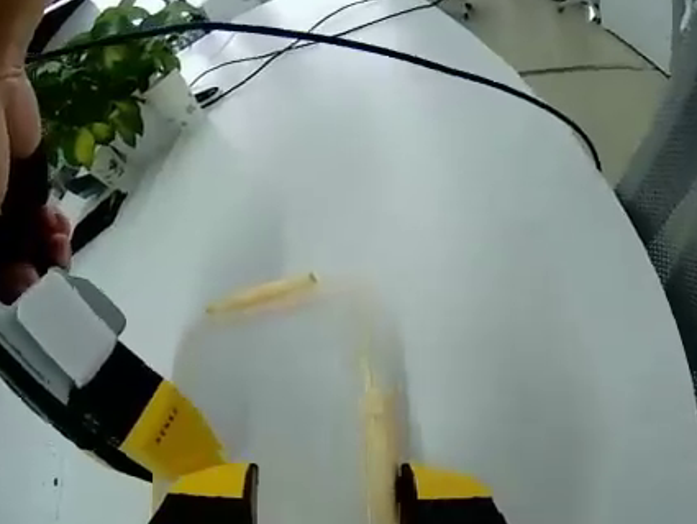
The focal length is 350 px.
In this image, the depth of the container seen at column 304, row 457 is roughly 181 mm.
From where the picture was taken, the point at column 118, row 107 is about 426 mm away.
Looking through the camera, the point at column 345, row 375 is about 202 mm away.
In camera coordinates, the point at column 501, row 193 has a depth of 235 mm.
The scene depth at the point at column 132, row 514 is 189 mm.
The camera sees the point at column 381, row 513 at a depth of 149 mm.
Along the camera's viewing axis, the point at column 302, row 465 is 178 mm out.
Measured point to point, the point at column 118, row 107 and the point at column 381, row 513 are 610 mm apart.
